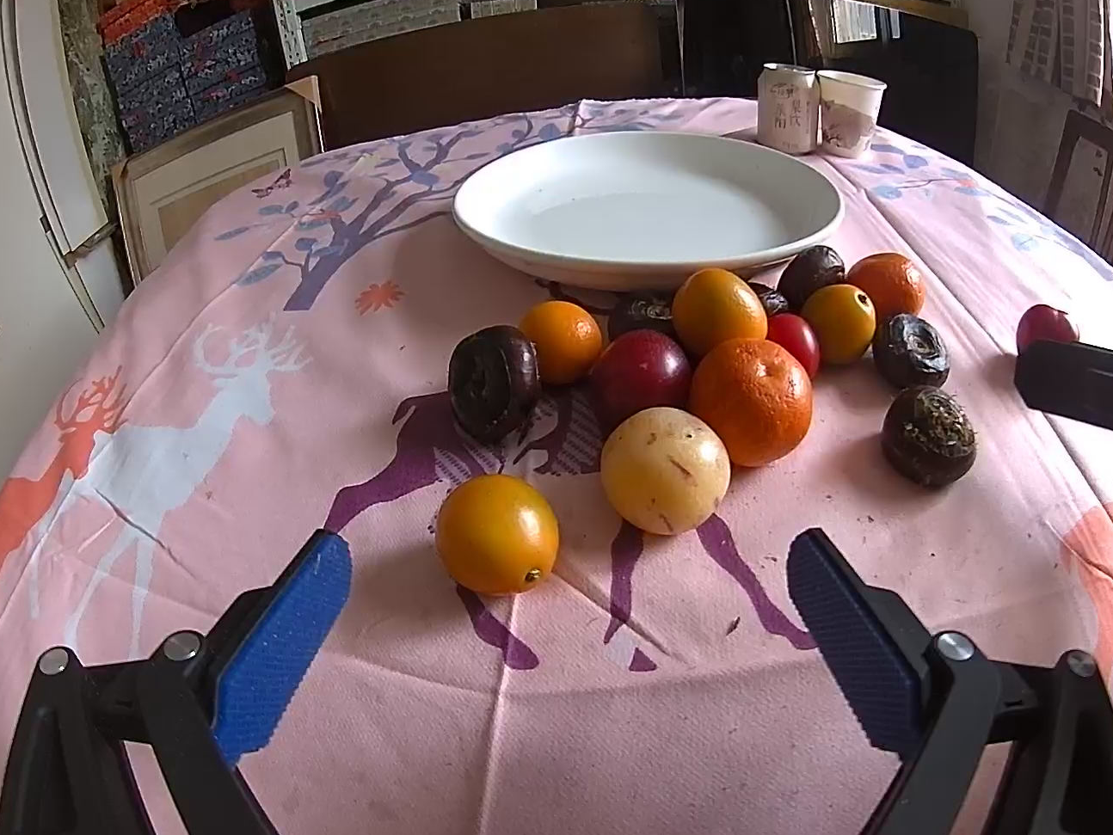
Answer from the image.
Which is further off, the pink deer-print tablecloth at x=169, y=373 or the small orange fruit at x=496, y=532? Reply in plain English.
In this photo, of the pink deer-print tablecloth at x=169, y=373 and the small orange fruit at x=496, y=532, the more distant one is the pink deer-print tablecloth.
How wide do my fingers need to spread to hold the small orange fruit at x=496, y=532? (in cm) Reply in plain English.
The width across the small orange fruit at x=496, y=532 works out to 3.6 cm.
